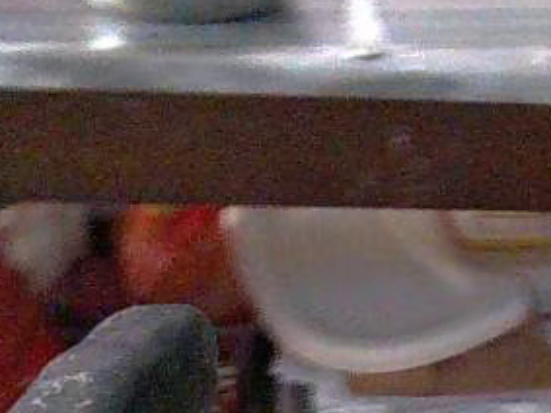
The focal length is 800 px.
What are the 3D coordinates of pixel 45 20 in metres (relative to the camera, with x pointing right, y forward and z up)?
(-0.113, 0.432, 0.092)

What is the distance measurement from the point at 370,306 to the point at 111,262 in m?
0.370

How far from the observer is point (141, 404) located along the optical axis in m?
0.075

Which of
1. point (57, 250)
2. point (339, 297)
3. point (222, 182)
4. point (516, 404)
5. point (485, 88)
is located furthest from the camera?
point (57, 250)

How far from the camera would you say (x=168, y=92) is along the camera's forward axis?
1.264 feet

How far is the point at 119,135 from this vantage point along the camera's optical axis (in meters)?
0.414

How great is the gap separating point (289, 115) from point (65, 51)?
107mm

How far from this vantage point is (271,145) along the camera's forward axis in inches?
16.29

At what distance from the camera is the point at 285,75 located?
1.244 feet

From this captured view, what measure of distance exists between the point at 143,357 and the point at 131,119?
0.336 m

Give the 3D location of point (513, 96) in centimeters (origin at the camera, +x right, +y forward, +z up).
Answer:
(11.5, 37.8, 5.4)

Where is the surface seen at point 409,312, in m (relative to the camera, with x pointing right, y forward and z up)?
(0.153, 0.881, -0.120)

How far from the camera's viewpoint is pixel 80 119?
410mm

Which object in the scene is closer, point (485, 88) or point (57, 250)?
point (485, 88)

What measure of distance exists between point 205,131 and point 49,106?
74mm

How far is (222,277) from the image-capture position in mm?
1022

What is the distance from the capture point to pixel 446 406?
2.633 feet

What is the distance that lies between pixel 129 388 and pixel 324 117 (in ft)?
1.088

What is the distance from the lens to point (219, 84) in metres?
0.382

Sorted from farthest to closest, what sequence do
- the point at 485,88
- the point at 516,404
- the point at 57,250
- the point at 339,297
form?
the point at 57,250
the point at 339,297
the point at 516,404
the point at 485,88

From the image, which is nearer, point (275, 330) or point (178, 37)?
point (178, 37)

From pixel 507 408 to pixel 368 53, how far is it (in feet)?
1.747

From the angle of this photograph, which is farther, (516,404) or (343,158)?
(516,404)
